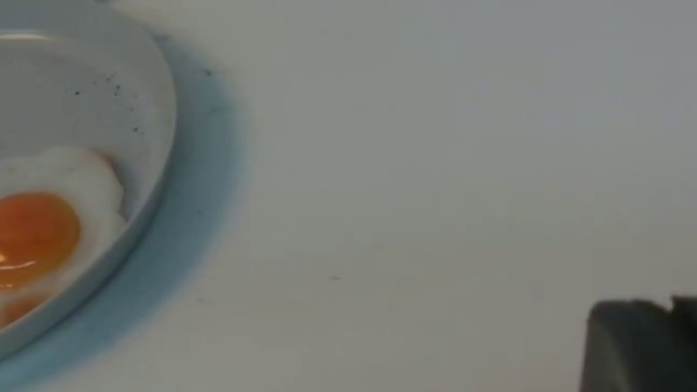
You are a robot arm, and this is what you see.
How far back from the lens is the surface at (103, 385)? (Unit: cm) A rough figure will do.
Answer:
31
quick check: the surface at (394, 252) or the surface at (63, 30) closer to cam?
Answer:
surface at (394, 252)
In this picture, how far from the camera is the surface at (190, 113)? (Unit: cm) A rough figure will do.
Answer:
39
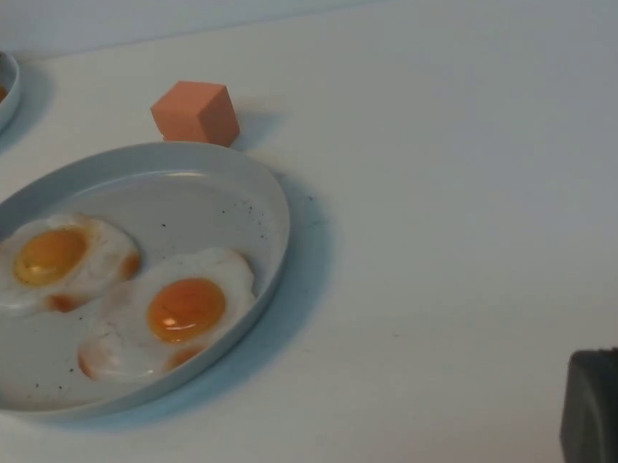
How far back from the lens is the surface at (465, 49)? (Unit: cm) A rough figure will do.
Answer:
52
quick check: the surface at (57, 267) or the surface at (529, 326) closer to cam?
Answer:
surface at (529, 326)
In this picture, how far from the camera is the surface at (228, 178)? (Unit: cm) A rough figure will do.
Answer:
43
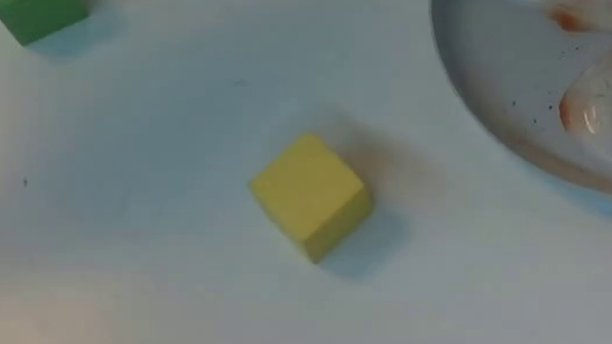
How far back from the lens is the surface at (504, 332)? (Unit: cm) A rough figure will do.
Answer:
46
In this picture, how far from the camera is the surface at (459, 283)? (Unit: cm) A rough figure will do.
Answer:
47
